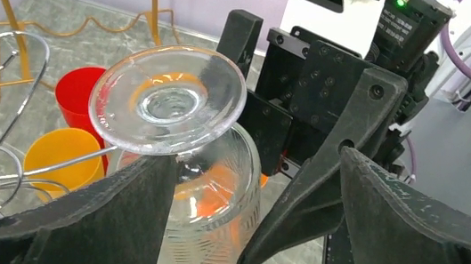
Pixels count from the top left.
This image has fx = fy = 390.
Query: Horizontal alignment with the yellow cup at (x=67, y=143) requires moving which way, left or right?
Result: Left
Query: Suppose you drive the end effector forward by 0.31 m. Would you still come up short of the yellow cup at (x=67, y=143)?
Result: No
